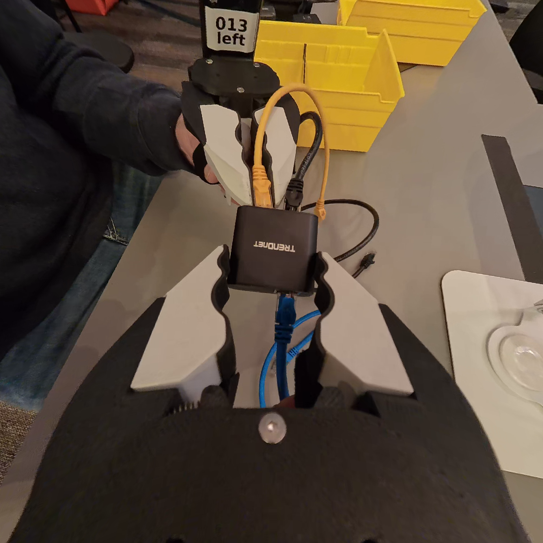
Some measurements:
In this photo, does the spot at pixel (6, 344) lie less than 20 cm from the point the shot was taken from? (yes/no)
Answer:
no
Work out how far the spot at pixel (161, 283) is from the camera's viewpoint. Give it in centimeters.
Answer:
Roughly 31.0 cm from the viewpoint.
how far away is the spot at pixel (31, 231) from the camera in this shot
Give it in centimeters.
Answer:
Estimated at 26.3 cm.
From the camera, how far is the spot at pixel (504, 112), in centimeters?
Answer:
Around 50.0 cm.
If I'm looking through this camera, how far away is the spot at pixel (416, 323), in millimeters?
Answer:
Its depth is about 297 mm.
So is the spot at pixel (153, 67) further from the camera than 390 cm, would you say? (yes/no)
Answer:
no
